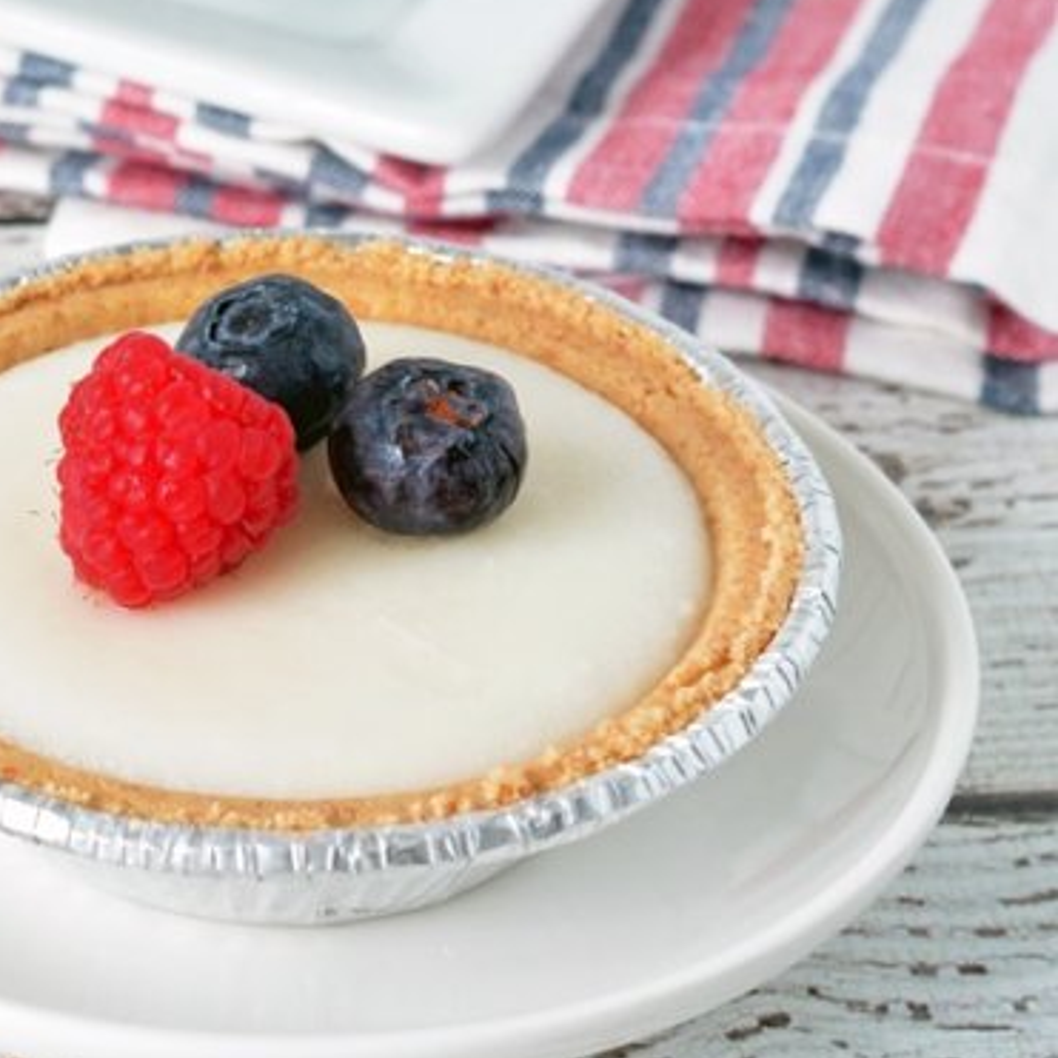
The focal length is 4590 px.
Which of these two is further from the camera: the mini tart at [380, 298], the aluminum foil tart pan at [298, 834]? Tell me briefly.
The mini tart is more distant.
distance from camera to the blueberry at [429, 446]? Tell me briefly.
Depth: 48.5 centimeters.
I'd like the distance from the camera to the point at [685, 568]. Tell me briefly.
Looks like 50.2 centimeters.
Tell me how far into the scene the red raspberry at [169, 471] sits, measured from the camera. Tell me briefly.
About 47.6 centimeters from the camera.
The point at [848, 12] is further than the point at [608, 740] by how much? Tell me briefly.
Depth difference is 21.0 centimeters.
